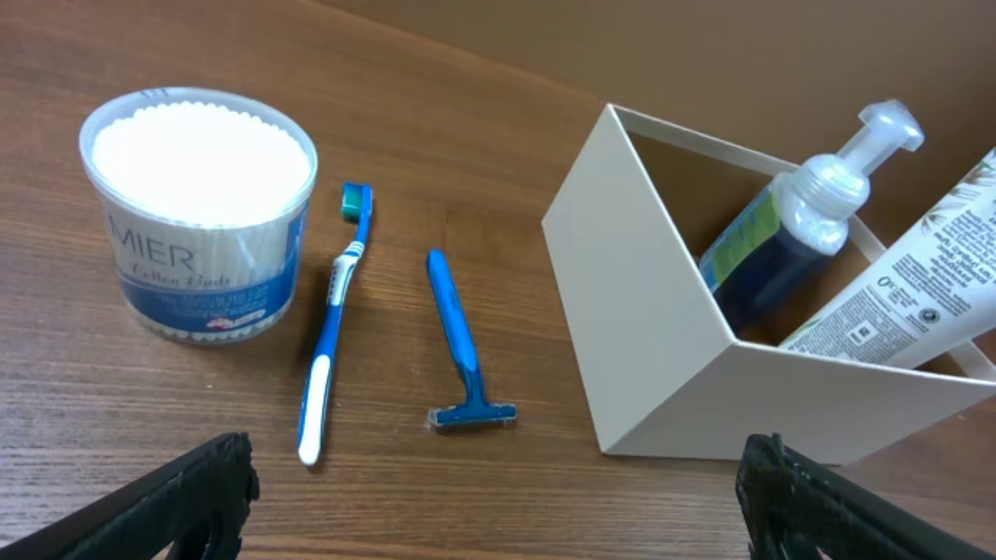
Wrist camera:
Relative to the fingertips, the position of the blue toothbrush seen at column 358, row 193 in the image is higher.
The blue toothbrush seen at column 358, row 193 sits 10.1 inches from the gripper's fingertips.
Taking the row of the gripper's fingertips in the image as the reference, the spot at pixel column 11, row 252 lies above it.
